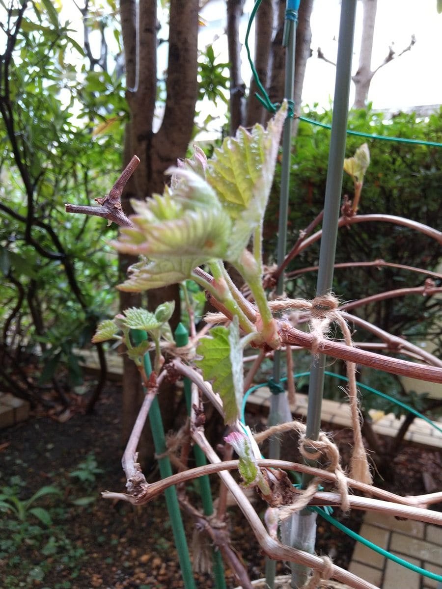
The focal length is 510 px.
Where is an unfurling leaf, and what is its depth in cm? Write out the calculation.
Pixel: (245, 177)
Edge pixels: (228, 259), (285, 103)
Apparent size = √((285 − 228)² + (259 − 103)²) = 166 px
Real size ≈ 7.7 cm
Depth = focal length × real size / apparent size = 510 × 7.7 / 166 = 23.7 cm
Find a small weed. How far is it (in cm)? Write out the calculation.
Pixel: (87, 471)
Edge pixels: (81, 483), (94, 454)
Apparent size = √((94 − 81)² + (483 − 454)²) = 32 px
Real size ≈ 6.2 cm
Depth = focal length × real size / apparent size = 510 × 6.2 / 32 = 98.8 cm
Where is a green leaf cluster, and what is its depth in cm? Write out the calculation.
Pixel: (204, 209)
Edge pixels: (121, 288), (285, 115)
Apparent size = √((285 − 121)² + (288 − 115)²) = 238 px
Real size ≈ 10.3 cm
Depth = focal length × real size / apparent size = 510 × 10.3 / 238 = 22.1 cm
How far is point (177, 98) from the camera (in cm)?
77.4
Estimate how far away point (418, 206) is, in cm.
87.4
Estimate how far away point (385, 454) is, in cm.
98.4
